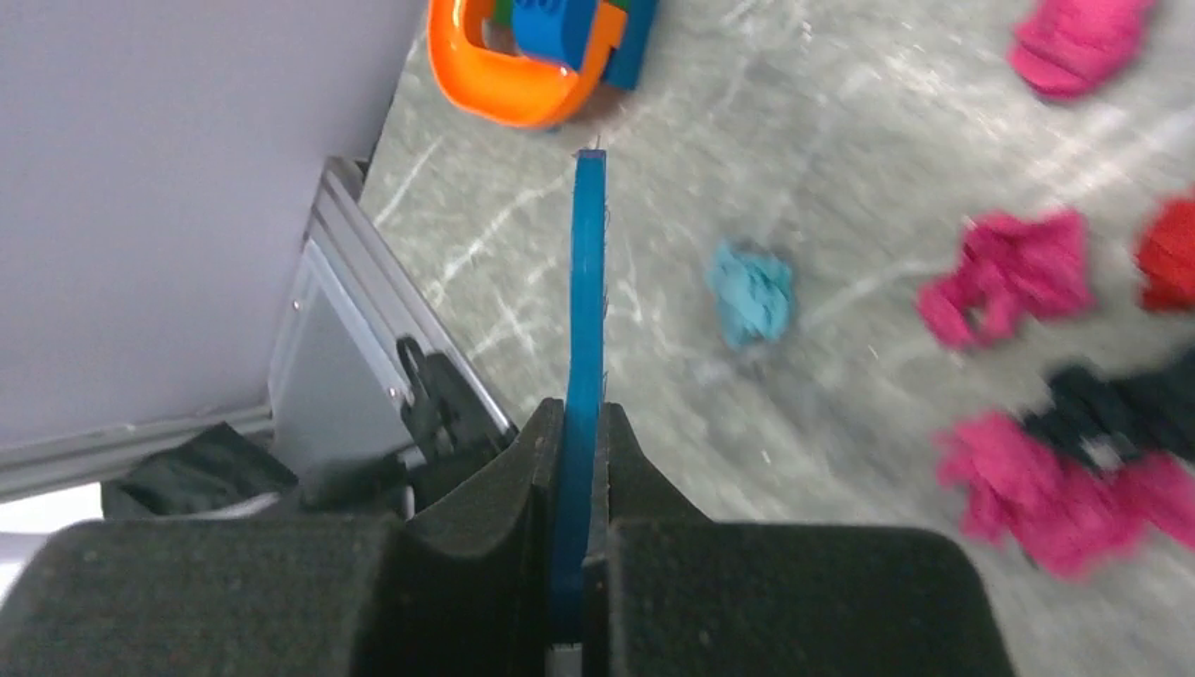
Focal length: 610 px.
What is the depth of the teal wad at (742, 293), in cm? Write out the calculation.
Actual span ~ 3.2 cm
Edges: (714, 295), (791, 291)
Span in pixels = sqrt((791 - 714)**2 + (295 - 291)**2) = 77 px
Depth = focal length * actual span / span in pixels = 610 * 3.2 / 77 = 25.4 cm
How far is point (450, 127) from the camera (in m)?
0.398
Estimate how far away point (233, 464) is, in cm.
54.4
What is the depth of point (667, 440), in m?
0.311
